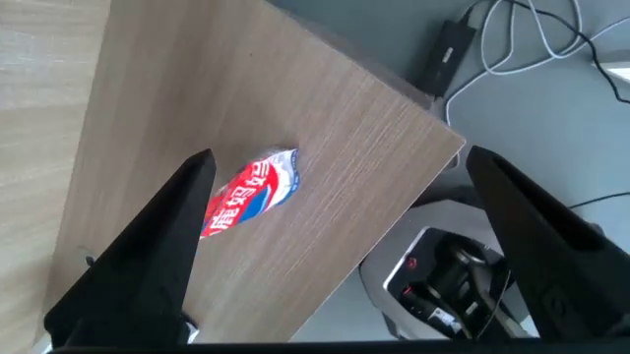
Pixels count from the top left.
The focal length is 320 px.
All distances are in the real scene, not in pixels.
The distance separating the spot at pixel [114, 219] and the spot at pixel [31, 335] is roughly 53.0 cm.
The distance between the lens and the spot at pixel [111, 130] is 50.9 cm.
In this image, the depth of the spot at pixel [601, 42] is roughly 81.8 cm.
